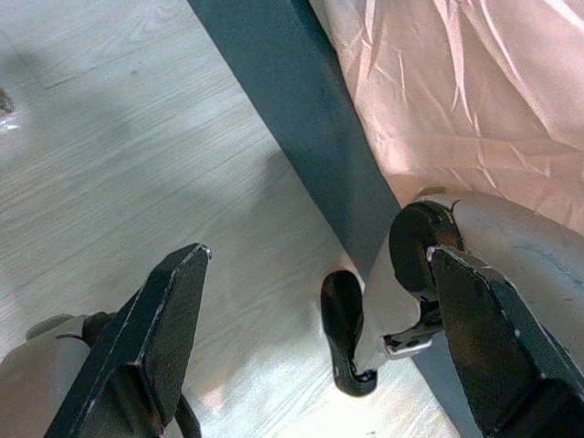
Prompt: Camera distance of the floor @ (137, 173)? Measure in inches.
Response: From the lens, the floor @ (137, 173) is about 22 inches away.

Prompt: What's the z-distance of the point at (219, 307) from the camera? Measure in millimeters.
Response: Along the camera's viewing axis, the point at (219, 307) is 556 millimeters out.

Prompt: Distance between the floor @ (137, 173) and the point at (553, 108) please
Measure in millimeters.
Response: Straight-line distance, the floor @ (137, 173) to the point at (553, 108): 513 millimeters.

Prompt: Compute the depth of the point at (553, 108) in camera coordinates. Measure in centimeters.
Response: The point at (553, 108) has a depth from the camera of 25 centimeters.

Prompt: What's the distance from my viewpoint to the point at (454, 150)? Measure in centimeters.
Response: Measured from the camera, the point at (454, 150) is 33 centimeters away.

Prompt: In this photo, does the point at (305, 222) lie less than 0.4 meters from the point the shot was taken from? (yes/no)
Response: no

